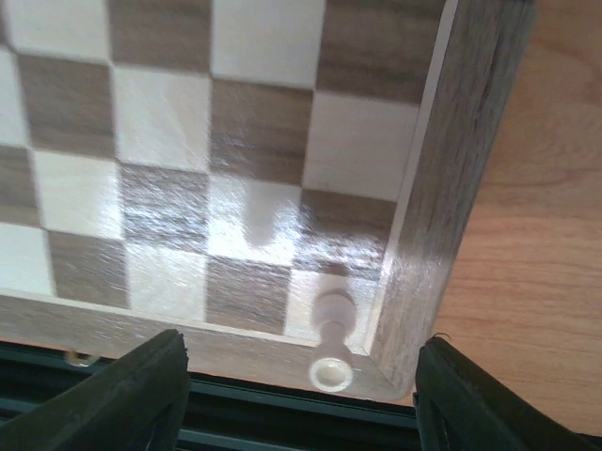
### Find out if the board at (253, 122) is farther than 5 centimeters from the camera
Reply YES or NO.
YES

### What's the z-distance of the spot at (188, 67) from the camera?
10.8 centimeters

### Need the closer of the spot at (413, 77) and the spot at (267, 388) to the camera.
The spot at (413, 77)

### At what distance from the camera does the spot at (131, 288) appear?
14.0 centimeters

